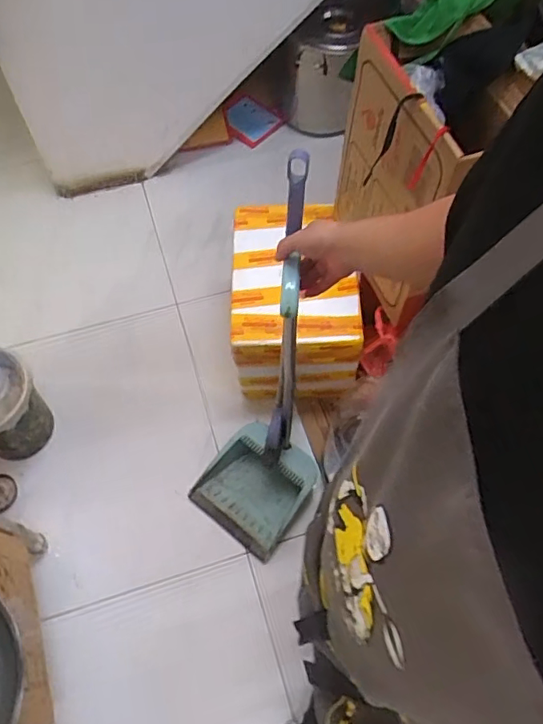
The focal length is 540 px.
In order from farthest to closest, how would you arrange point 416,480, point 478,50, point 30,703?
point 30,703, point 478,50, point 416,480

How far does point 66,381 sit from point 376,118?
0.958 metres

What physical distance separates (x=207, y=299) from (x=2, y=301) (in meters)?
0.765

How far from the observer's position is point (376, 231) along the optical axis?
0.620 metres

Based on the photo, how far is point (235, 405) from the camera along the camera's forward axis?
152.4 cm

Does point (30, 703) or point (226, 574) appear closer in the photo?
point (30, 703)

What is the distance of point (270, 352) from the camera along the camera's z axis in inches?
51.84

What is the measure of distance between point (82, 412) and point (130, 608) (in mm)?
498

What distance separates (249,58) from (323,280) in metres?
1.206

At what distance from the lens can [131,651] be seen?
1238 mm

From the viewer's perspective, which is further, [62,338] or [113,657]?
[62,338]

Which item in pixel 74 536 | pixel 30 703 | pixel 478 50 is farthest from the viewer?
pixel 74 536

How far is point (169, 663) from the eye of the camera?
4.058 ft

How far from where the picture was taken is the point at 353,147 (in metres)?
1.162

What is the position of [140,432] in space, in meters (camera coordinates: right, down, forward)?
(-0.358, 0.194, 1.487)

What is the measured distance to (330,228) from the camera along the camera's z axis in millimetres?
650

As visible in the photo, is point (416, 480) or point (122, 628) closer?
point (416, 480)

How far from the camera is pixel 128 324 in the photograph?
1.576 meters

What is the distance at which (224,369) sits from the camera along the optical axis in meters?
1.548

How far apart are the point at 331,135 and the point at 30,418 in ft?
4.908

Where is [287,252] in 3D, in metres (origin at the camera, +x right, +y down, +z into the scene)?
(0.022, -0.143, 0.714)

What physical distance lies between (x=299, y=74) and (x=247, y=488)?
1358 millimetres

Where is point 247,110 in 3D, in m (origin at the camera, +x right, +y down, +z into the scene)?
(-0.085, -0.874, 1.888)
